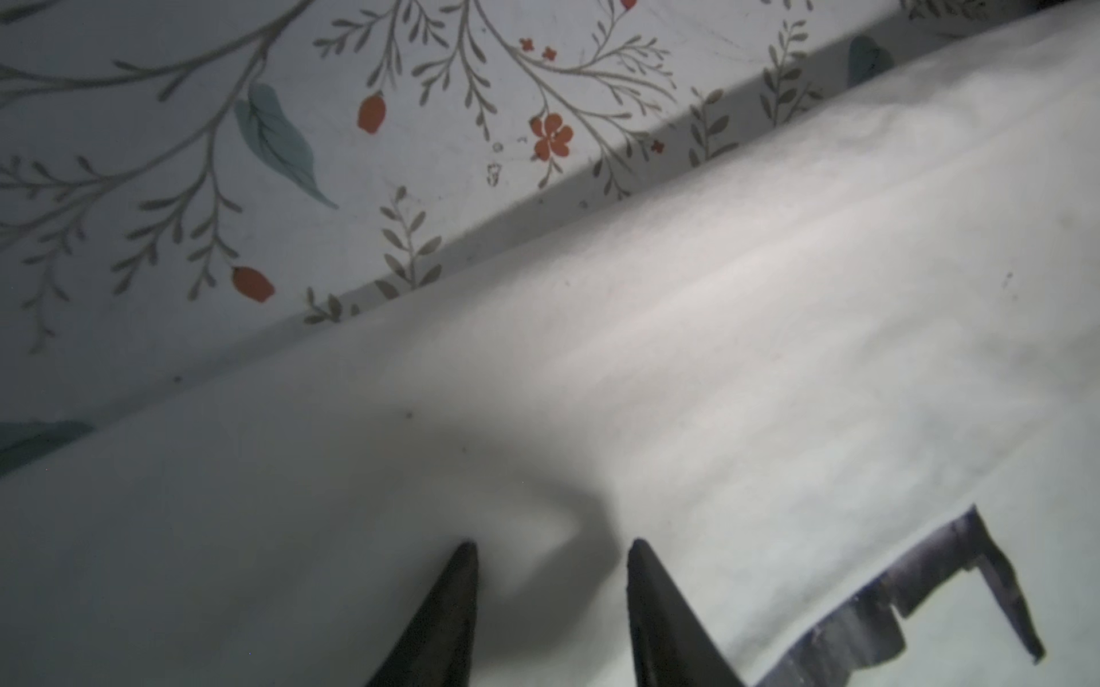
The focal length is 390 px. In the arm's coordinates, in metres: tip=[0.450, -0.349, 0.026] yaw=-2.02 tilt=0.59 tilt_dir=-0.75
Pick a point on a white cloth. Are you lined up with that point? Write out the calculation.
White cloth: at (746, 373)
Going straight down, the gripper lands at: (541, 554)
Error right in the image ≈ 0.058 m
Error up in the image ≈ 0.045 m
Image right, in the arm's axes = (cos(yaw), sin(yaw)) = (cos(-2.02), sin(-2.02)) = (-0.434, -0.901)
Image up, in the arm's axes = (-sin(yaw), cos(yaw)) = (0.901, -0.434)
Move = error right × image right + error up × image up = 0.058 × (-0.434, -0.901) + 0.045 × (0.901, -0.434) = (0.015, -0.072) m
Goal = tip + move = (0.450, -0.349) + (0.015, -0.072) = (0.465, -0.421) m
Length of the move = √(0.015² + (-0.072)²) = 0.074 m
Lined up (within 0.02 m)? 0.074 ≥ 0.02, so no
